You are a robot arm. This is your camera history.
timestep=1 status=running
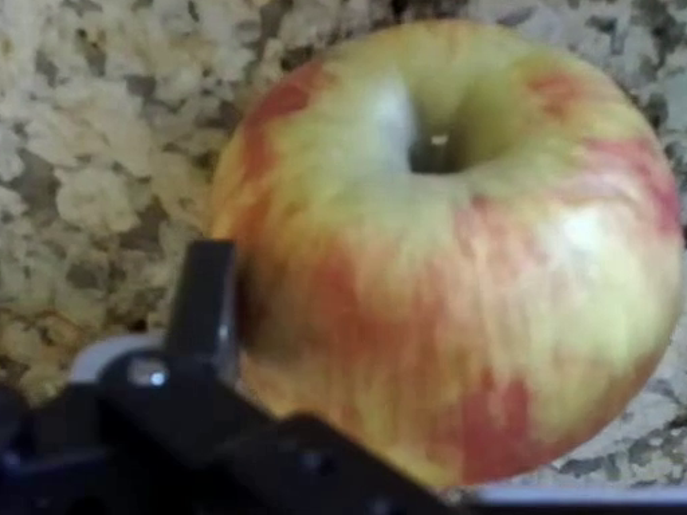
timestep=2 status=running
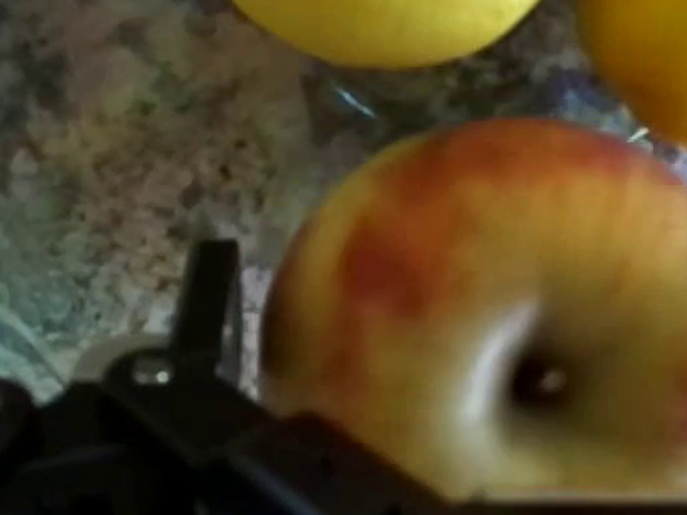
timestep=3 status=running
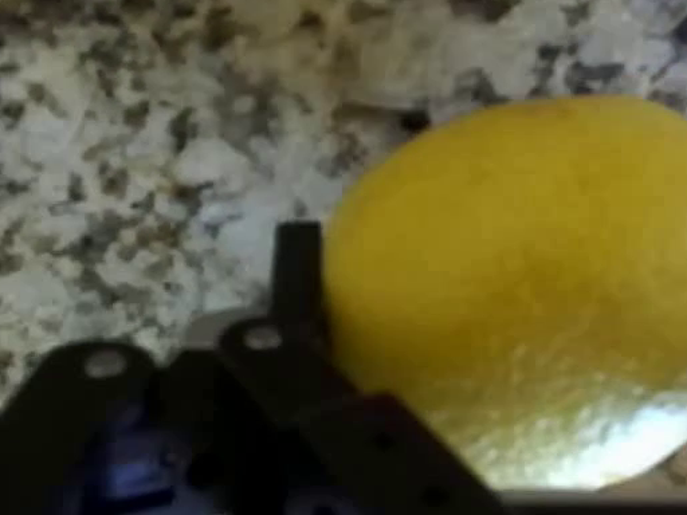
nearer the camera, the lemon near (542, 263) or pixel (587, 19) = the lemon near (542, 263)
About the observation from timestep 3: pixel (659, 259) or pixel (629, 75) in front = pixel (659, 259)
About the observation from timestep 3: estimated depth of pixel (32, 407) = 4 inches
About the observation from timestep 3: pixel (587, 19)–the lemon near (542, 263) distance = 3 inches
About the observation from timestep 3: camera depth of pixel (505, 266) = 5 inches
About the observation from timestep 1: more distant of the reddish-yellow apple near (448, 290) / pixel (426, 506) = the reddish-yellow apple near (448, 290)
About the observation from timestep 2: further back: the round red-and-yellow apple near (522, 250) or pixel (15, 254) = pixel (15, 254)
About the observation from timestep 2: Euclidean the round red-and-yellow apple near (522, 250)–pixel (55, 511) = 3 inches
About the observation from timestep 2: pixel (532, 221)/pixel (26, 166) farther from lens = pixel (26, 166)
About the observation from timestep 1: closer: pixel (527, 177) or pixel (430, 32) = pixel (527, 177)
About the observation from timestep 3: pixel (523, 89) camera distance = 7 inches
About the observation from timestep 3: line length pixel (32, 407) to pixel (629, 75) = 5 inches
